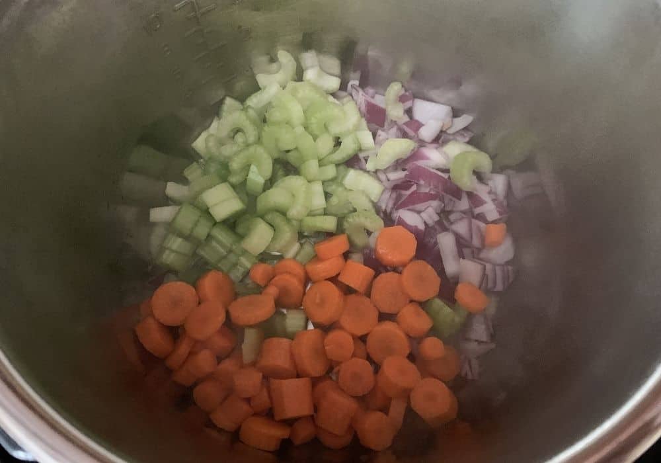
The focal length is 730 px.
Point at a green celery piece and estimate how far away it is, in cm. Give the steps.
Position in the image: (468, 168)
Edge pixels: (452, 180), (487, 154)
Apparent size = sqrt((487 - 452)^2 + (180 - 154)^2) = 44 px
Actual size ≈ 2.2 cm
Distance from the camera = focal length * actual size / apparent size = 730 * 2.2 / 44 = 36.5 cm
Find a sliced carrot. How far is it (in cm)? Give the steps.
Position in the image: (310, 353)
Edge pixels: (306, 330), (314, 376)
Apparent size = sqrt((314 - 306)^2 + (376 - 330)^2) = 47 px
Actual size ≈ 2.1 cm
Distance from the camera = focal length * actual size / apparent size = 730 * 2.1 / 47 = 32.6 cm
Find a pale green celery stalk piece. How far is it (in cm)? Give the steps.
Position in the image: (392, 153)
Edge pixels: (367, 167), (412, 140)
Apparent size = sqrt((412 - 367)^2 + (167 - 140)^2) = 52 px
Actual size ≈ 2.7 cm
Distance from the camera = focal length * actual size / apparent size = 730 * 2.7 / 52 = 37.9 cm
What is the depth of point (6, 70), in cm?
29.0
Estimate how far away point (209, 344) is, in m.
0.326
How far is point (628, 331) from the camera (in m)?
0.280
